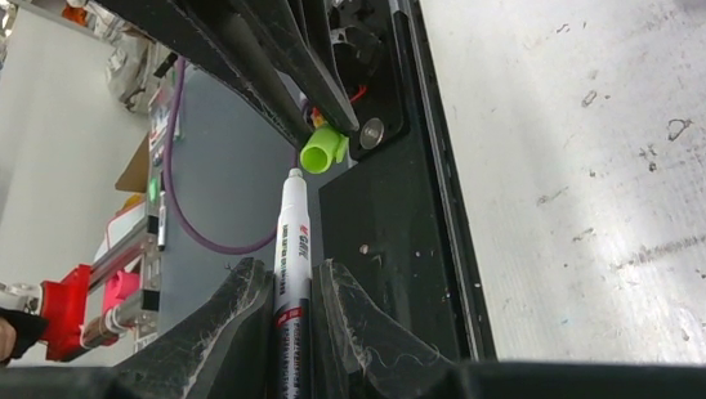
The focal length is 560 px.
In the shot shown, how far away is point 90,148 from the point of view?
8.331 feet

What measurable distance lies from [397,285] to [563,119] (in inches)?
6.94

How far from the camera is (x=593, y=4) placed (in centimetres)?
39.2

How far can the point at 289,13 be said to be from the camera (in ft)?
0.635

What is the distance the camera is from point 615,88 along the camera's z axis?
1.197ft

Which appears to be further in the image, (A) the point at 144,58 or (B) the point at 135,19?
(A) the point at 144,58

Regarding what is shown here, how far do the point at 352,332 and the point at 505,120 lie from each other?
358 millimetres

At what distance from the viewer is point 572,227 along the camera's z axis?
1.187ft

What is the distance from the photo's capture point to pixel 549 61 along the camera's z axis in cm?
40.7

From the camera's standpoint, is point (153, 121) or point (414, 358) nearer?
point (414, 358)

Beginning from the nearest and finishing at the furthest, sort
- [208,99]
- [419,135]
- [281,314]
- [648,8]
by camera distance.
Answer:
1. [281,314]
2. [648,8]
3. [419,135]
4. [208,99]

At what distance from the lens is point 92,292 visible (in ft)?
3.307

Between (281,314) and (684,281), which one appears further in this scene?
(684,281)

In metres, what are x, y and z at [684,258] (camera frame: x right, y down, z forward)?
(0.175, 0.031, 0.310)

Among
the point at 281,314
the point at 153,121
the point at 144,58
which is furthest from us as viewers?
the point at 144,58

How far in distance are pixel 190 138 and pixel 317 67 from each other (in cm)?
69.7

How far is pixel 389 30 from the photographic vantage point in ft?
1.763

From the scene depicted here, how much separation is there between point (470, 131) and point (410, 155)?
0.059 m

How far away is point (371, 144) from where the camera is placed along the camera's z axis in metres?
0.516

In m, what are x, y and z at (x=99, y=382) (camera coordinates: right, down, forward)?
(-0.015, 0.011, 0.031)

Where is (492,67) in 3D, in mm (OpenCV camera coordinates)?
(107, -102, 445)

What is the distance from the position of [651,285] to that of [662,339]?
29 mm

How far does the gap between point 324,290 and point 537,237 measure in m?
0.290
